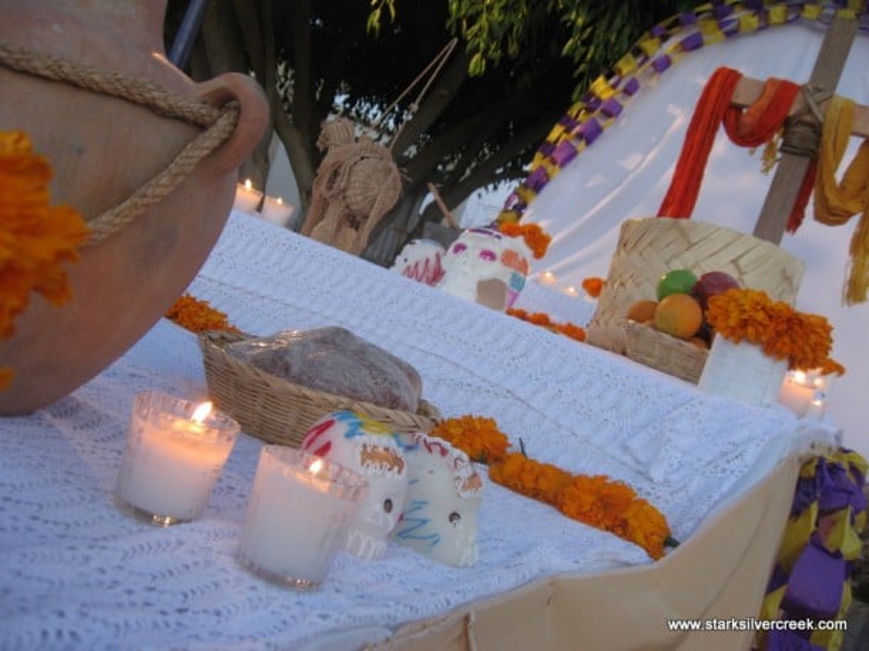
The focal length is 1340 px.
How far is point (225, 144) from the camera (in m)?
0.78
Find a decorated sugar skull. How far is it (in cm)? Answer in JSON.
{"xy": [375, 469], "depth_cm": 78.9}
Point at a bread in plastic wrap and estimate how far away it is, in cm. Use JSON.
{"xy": [335, 365], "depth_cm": 95.3}
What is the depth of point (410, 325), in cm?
138.2
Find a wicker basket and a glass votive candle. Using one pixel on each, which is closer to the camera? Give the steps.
Wicker basket: at (285, 399), depth: about 92.0 cm
Glass votive candle: at (298, 516), depth: about 69.4 cm
Compare the depths: 69.4 < 92.0
Closer: glass votive candle
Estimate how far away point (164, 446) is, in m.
0.71
